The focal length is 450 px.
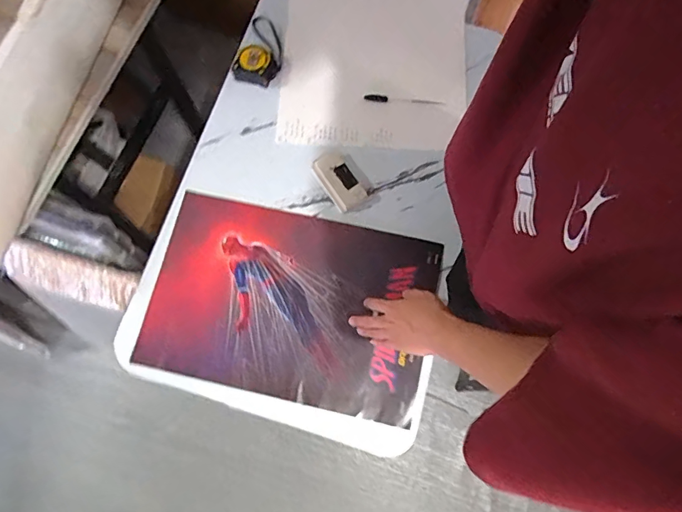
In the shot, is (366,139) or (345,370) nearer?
(345,370)

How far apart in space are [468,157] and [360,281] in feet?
1.004

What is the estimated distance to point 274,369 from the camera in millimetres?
711

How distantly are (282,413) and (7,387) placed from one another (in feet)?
3.678

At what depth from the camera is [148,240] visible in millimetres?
1260

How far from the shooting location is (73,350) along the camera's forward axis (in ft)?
4.664

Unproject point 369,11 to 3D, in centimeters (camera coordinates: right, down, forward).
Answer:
(6.9, -58.6, 107.5)

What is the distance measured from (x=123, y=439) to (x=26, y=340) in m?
0.405

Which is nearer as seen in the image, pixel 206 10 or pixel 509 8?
pixel 509 8

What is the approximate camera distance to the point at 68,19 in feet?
2.389

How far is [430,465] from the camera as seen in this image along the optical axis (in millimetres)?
1280

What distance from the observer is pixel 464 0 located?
1.162 m

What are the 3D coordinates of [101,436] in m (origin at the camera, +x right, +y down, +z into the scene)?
(-0.719, 0.540, 1.348)

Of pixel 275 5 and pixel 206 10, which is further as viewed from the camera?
pixel 206 10

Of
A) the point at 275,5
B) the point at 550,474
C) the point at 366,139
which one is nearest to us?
the point at 550,474

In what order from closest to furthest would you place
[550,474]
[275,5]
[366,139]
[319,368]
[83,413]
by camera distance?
[550,474] → [319,368] → [366,139] → [275,5] → [83,413]

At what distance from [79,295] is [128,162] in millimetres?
310

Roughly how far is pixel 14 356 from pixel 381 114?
1.313 metres

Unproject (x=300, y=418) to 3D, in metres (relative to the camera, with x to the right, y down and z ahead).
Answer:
(-0.063, 0.254, 0.700)

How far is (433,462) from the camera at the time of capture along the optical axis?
1.282m

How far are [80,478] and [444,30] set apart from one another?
163.3cm

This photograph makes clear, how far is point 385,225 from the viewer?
773 millimetres

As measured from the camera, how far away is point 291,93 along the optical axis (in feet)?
2.752
